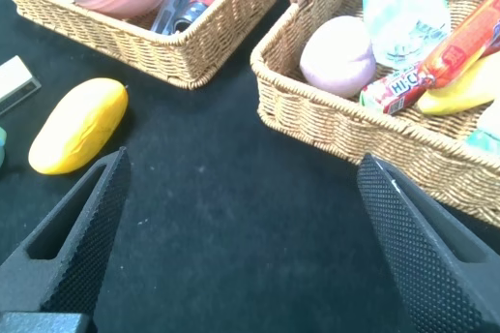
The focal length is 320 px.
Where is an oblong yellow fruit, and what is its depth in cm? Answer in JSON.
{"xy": [79, 126], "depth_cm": 30.2}
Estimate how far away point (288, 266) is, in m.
0.238
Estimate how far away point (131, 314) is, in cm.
24.6
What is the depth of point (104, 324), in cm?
24.7
